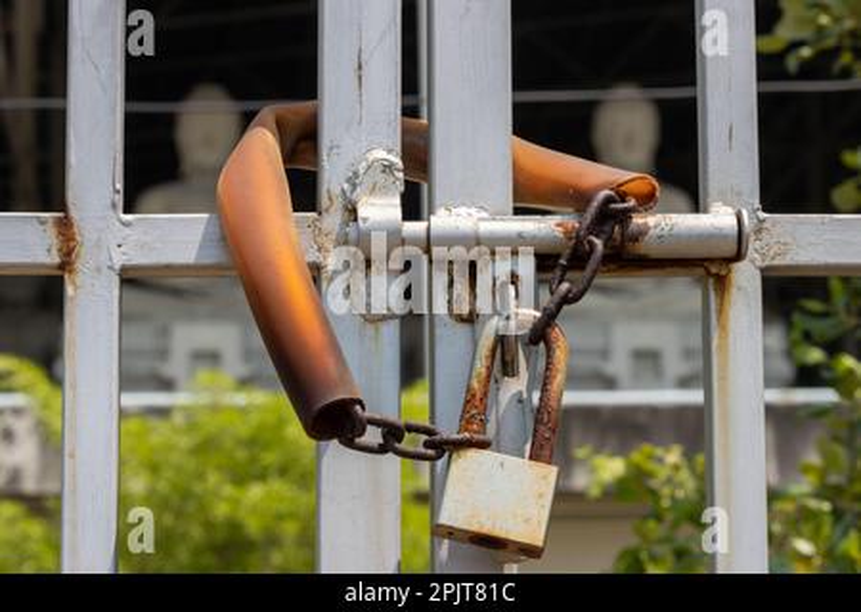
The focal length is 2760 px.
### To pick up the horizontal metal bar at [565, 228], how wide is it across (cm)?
1.7 cm

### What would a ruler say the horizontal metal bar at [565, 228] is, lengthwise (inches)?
6.8 in

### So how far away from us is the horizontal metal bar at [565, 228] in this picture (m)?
1.238 m

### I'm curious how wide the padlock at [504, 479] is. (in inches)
1.8 in

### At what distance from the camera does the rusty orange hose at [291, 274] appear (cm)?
119.9 cm

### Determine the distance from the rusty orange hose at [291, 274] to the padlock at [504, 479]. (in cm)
12.8 cm

